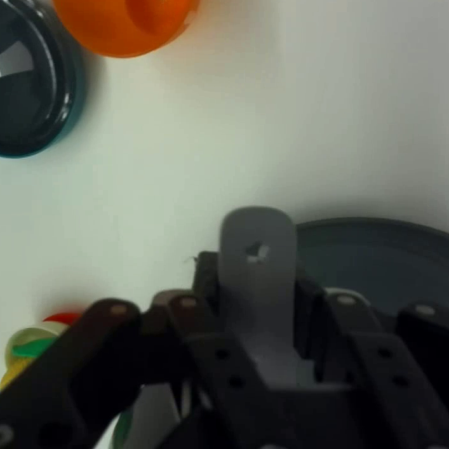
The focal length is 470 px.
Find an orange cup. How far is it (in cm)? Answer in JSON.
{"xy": [120, 24], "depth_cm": 30.4}
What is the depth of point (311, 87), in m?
0.298
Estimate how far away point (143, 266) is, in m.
0.369
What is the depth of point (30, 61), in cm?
30.2
